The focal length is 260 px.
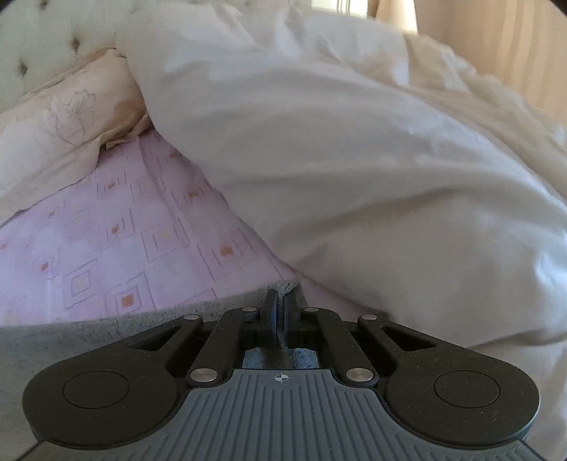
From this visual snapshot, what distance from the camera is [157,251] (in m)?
0.20

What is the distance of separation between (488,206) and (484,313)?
0.189 feet

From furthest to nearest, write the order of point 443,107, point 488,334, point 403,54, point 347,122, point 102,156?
point 403,54 → point 102,156 → point 443,107 → point 347,122 → point 488,334

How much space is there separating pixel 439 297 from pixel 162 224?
22.0cm

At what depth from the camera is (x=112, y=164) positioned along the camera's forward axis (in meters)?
0.29

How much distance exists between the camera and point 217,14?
313 millimetres

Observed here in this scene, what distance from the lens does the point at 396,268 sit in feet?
0.43

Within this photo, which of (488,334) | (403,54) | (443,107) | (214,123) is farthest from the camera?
(403,54)

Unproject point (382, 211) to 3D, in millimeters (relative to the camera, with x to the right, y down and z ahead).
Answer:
(54, -15, 139)

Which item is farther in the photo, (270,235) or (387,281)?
(270,235)

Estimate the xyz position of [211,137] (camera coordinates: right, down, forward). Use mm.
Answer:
(-57, -80, 193)

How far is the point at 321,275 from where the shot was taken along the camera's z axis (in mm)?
168

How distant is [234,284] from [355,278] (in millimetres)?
85

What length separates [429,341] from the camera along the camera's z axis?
70mm

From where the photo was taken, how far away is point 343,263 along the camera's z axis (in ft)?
0.50

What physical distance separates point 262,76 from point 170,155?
0.18m

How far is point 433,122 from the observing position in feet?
0.47

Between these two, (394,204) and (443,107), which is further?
(443,107)

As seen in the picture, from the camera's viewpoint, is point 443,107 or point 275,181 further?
point 443,107

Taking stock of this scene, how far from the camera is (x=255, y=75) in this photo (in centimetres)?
17.7

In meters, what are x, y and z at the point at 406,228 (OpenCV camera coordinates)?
(0.066, -0.006, 0.132)

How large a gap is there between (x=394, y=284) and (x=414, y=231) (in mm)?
30

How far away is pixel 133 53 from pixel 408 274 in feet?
1.35
